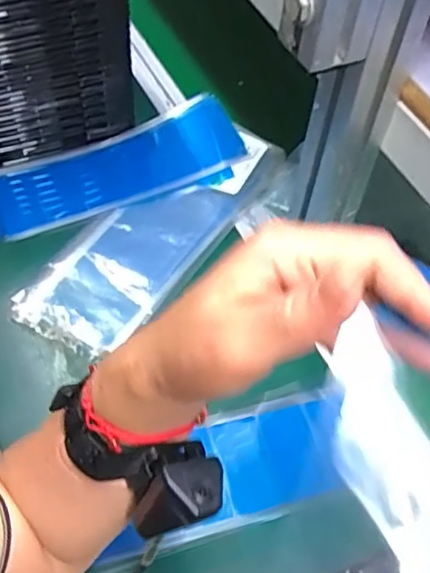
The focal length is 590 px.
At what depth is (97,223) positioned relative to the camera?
61.2cm

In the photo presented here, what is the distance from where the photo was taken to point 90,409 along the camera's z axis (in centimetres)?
29.1

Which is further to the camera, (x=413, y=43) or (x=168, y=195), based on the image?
(x=168, y=195)

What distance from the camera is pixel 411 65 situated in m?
0.407

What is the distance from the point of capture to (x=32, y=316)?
54.2 cm

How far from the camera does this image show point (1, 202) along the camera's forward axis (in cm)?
69.9

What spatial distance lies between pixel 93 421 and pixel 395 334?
14.9 centimetres

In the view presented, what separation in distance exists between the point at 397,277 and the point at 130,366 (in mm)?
116

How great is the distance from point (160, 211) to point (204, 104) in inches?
5.91

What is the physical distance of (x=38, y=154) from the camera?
676 mm

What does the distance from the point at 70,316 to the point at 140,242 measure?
0.144 m

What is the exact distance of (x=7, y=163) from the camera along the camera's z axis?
66.4cm

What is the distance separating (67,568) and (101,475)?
109 millimetres

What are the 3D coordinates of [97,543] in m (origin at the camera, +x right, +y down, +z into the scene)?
(-0.076, 0.165, 0.357)

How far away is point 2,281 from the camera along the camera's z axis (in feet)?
1.878

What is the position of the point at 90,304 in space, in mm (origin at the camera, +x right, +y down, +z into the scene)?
(-118, 20, 556)

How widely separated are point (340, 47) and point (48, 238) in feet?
1.147

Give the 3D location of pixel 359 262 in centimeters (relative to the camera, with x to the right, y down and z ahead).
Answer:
(5.3, -0.7, 22.6)

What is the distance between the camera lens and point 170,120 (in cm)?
70.3
